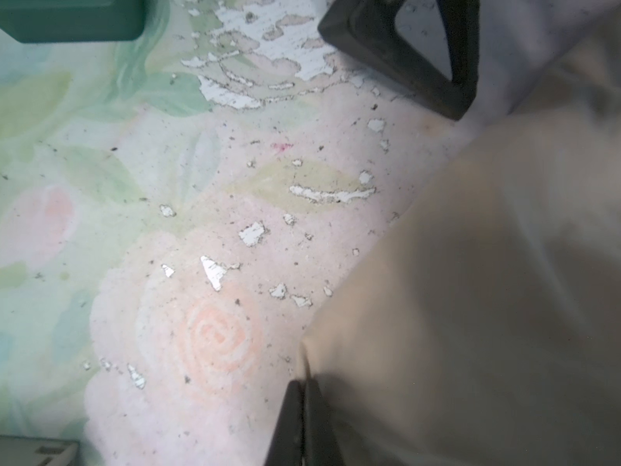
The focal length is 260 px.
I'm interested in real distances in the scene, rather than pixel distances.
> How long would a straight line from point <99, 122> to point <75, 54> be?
About 0.035 m
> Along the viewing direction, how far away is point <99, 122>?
About 0.122 m
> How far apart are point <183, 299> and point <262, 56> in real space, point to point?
About 0.116 m
